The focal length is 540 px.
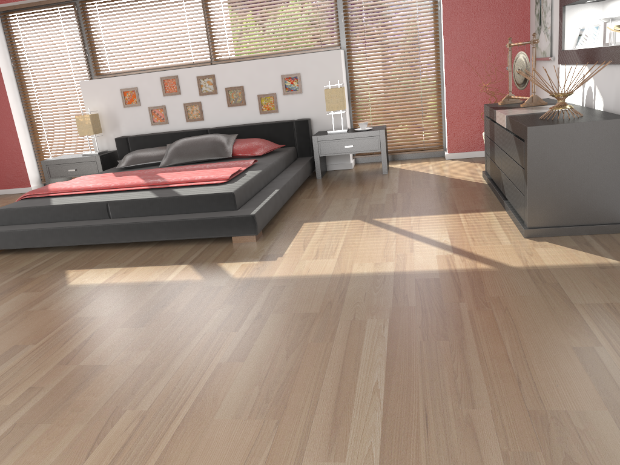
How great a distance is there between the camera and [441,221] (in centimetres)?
345

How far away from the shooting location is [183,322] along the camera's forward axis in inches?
94.0

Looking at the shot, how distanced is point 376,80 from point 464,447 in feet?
15.5

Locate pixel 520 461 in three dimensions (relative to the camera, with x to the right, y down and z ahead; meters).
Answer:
(0.53, 0.58, 1.36)

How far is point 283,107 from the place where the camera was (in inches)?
221

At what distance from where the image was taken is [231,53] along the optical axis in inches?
229

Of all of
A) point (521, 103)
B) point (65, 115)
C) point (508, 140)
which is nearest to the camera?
point (508, 140)

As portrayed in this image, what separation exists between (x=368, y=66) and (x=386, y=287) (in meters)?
3.68

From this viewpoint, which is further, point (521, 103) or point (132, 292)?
point (521, 103)

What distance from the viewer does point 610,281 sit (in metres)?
2.31

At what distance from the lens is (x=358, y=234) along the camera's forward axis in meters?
3.37

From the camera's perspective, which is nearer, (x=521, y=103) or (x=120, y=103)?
(x=521, y=103)

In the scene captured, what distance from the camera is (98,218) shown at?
3.75 meters

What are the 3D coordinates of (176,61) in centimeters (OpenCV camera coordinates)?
(-147, -189, 593)

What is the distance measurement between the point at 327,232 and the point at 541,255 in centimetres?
132

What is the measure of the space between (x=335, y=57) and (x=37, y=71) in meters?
3.53

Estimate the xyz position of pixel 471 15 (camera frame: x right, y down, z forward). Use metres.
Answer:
(1.55, -2.08, 5.14)

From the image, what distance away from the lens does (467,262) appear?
271 centimetres

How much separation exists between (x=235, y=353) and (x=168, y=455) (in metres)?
0.57

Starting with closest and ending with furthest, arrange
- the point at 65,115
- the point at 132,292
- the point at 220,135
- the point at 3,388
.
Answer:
the point at 3,388
the point at 132,292
the point at 220,135
the point at 65,115

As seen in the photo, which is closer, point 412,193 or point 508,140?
point 508,140

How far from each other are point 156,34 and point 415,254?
444cm

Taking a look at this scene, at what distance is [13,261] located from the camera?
12.0 ft
